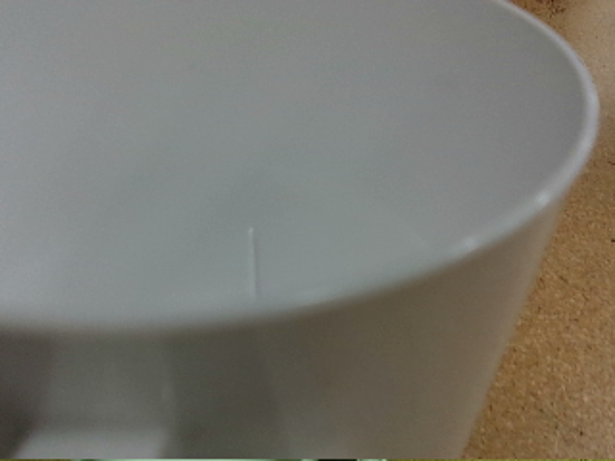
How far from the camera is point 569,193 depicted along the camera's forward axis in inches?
12.46

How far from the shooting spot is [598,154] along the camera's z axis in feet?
1.130

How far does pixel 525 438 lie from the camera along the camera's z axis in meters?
0.211

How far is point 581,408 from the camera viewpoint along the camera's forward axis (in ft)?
0.726

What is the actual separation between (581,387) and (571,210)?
110mm

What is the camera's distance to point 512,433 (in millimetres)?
212

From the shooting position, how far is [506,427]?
21.4 cm

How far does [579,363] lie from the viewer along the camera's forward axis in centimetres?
23.6

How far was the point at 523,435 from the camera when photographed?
212 millimetres

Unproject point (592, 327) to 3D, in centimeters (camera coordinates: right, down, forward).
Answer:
(11.6, 4.1, 25.0)

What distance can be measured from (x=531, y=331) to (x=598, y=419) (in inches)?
1.67

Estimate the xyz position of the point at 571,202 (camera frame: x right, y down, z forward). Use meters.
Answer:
(0.134, -0.014, 0.311)

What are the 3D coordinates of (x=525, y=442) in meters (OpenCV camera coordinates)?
(0.074, 0.075, 0.210)

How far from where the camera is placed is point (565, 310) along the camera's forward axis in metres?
0.256
